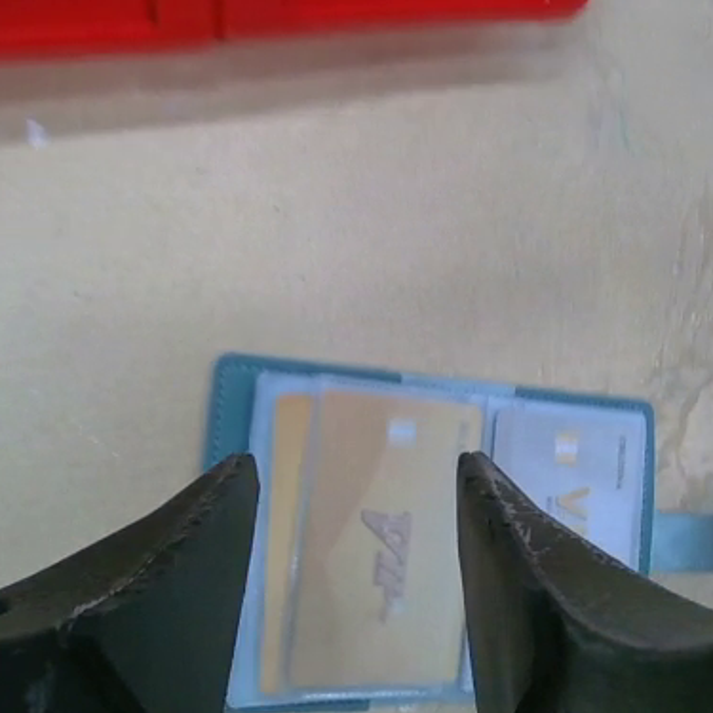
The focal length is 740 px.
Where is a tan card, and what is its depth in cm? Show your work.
Position in the image: (375, 584)
Opposite edges: (371, 685), (397, 396)
Apparent size = √((397 − 371)² + (685 − 396)²) = 290 px
Physical size ≈ 8.9 cm
Distance = focal length × physical size / apparent size = 740 × 8.9 / 290 = 22.7 cm
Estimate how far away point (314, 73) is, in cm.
23.2
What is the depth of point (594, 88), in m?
0.273
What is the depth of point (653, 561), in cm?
27.1
